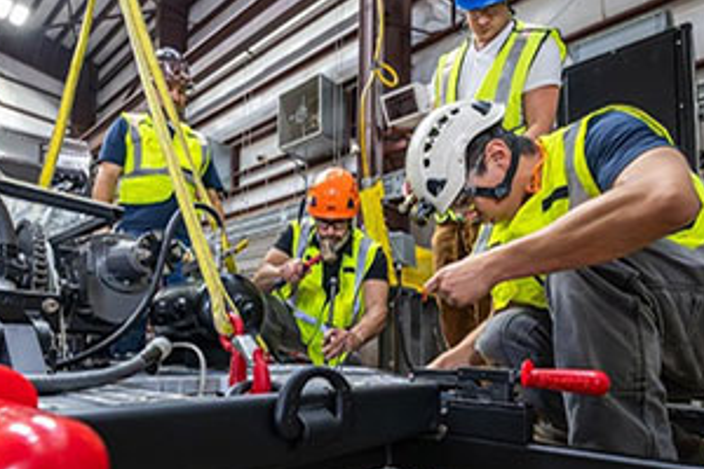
Camera-to-black hose at (x=146, y=298) range? Answer: around 104.4 cm
What distance is pixel (x=580, y=238) from the camera at? Answer: around 93.8 cm
Is distance camera to the white hard hat at (x=447, y=151) smaller than 90 cm? Yes or no? Answer: no
If you measured from the camera, would pixel (x=440, y=146) or the worker in white hard hat at (x=608, y=289) be closer? Answer: the worker in white hard hat at (x=608, y=289)
I need to know which of pixel (x=106, y=252) and pixel (x=611, y=214) is farther from the camera. Answer: pixel (x=106, y=252)
Work out how far the worker in white hard hat at (x=608, y=289) is from pixel (x=440, y=146). Answer: around 43.1 cm
Next, the distance between the white hard hat at (x=447, y=151) and the black hose at (x=146, y=298). Answer: around 62.9 cm
